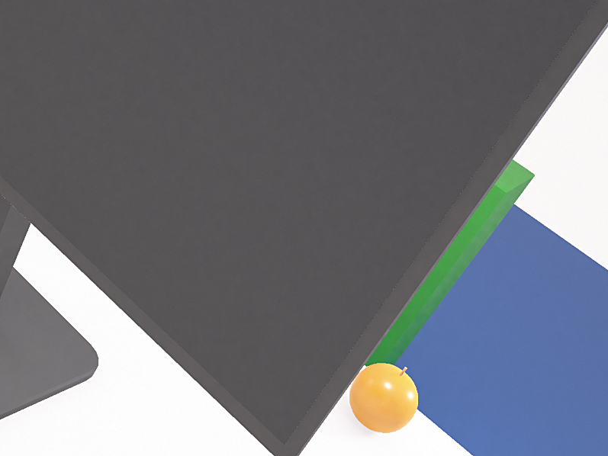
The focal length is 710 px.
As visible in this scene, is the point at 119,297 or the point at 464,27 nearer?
the point at 464,27

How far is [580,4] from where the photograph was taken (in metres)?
0.292

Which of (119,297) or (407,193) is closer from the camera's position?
(407,193)

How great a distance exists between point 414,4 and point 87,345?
15.44 inches

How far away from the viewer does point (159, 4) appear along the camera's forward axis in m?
0.392

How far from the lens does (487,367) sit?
8.604 feet

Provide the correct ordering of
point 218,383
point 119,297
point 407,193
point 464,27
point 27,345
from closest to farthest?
point 464,27, point 407,193, point 218,383, point 119,297, point 27,345

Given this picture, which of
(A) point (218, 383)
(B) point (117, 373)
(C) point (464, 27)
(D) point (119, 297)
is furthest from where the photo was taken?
(B) point (117, 373)

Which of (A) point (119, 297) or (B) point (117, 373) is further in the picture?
(B) point (117, 373)

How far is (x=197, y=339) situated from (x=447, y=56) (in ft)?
0.696

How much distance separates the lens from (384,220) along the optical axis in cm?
34.7

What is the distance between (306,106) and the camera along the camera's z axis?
1.176ft

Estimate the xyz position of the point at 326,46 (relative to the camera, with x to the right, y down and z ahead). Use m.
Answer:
(0.011, -0.089, 0.348)

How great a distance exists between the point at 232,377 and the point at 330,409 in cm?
6.2

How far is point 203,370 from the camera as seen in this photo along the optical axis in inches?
16.39

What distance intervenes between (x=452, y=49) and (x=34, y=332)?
0.402 metres

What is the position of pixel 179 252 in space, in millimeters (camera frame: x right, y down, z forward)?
(-72, 14, 411)

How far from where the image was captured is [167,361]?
62.7 cm

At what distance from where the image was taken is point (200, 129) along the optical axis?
0.391m

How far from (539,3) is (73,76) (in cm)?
27.1

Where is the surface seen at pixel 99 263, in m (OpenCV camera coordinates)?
(-0.127, 0.022, 0.442)

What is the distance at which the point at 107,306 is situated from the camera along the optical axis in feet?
2.124

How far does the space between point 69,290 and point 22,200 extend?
189 millimetres
